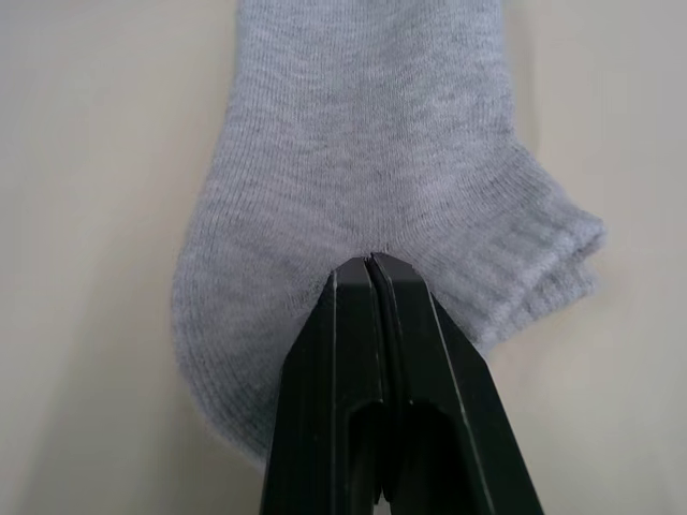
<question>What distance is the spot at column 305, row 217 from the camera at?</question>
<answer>10.1 cm</answer>
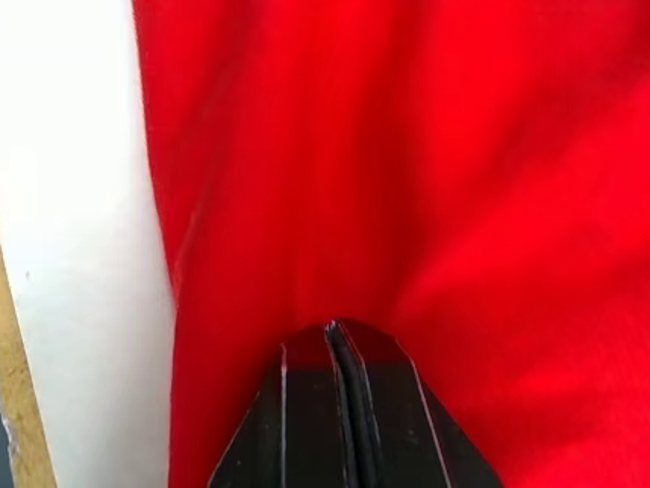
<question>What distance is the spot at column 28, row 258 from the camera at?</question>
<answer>10.7 cm</answer>
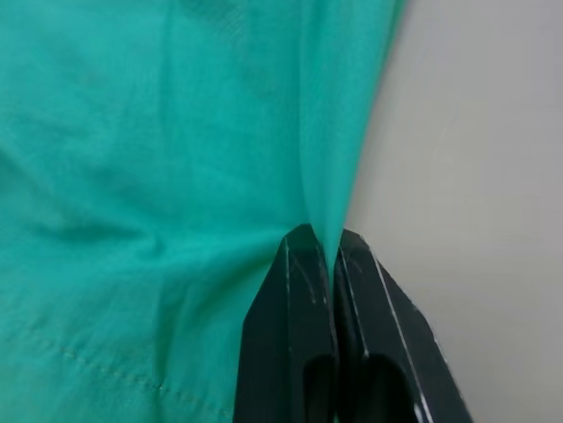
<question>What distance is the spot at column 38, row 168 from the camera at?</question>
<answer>10.2 cm</answer>
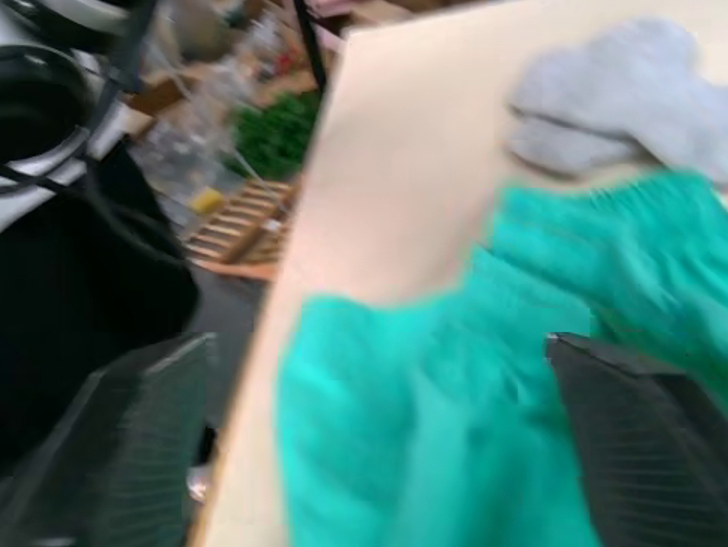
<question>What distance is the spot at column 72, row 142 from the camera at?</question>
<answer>28.1 cm</answer>
